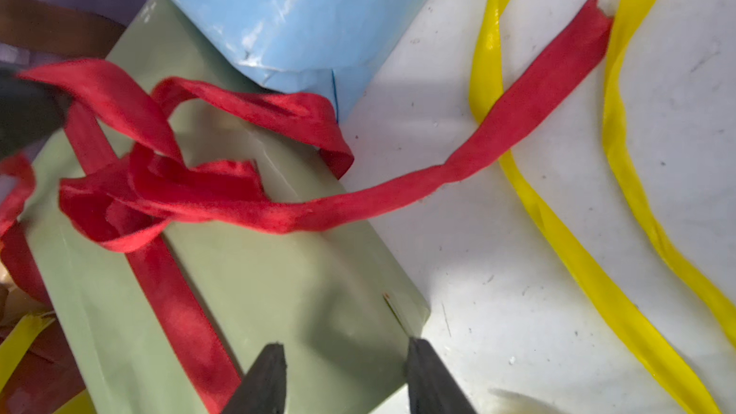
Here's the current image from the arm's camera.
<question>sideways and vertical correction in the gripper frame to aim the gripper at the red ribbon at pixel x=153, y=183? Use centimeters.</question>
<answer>6.1 centimeters to the left, 4.1 centimeters up</answer>
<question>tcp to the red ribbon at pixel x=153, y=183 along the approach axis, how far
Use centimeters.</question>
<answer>approximately 2.7 centimeters</answer>
